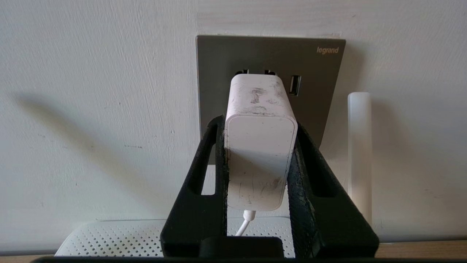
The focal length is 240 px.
* **the adapter or the dark grey square wall socket nearer camera:** adapter
* **the adapter tip-to-tip length (centimetres):** 7.1
* **the adapter width estimate (centimetres):** 3.0
